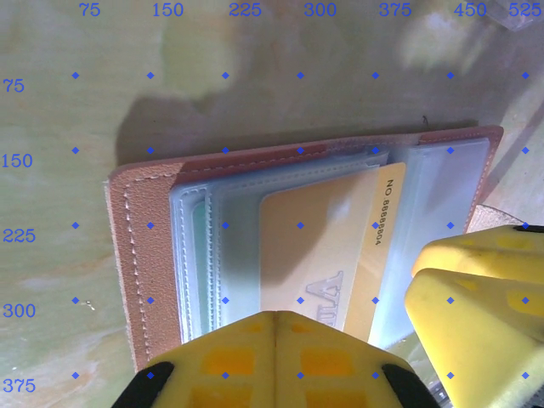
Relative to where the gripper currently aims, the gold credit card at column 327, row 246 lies 0.6 inches right and 0.4 inches up.
